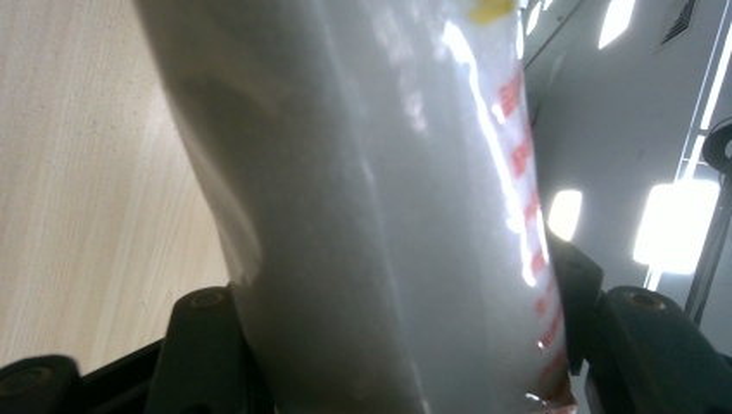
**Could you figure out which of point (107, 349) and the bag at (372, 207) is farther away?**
Point (107, 349).

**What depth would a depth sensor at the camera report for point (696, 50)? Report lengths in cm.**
Around 154.8cm.

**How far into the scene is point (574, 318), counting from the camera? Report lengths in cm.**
Around 7.2cm.

